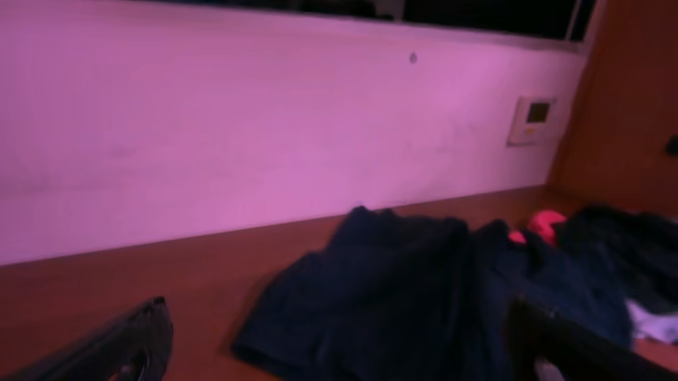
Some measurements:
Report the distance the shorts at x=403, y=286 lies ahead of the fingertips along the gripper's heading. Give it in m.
About 0.325 m

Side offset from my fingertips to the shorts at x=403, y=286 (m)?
0.093 m to the right

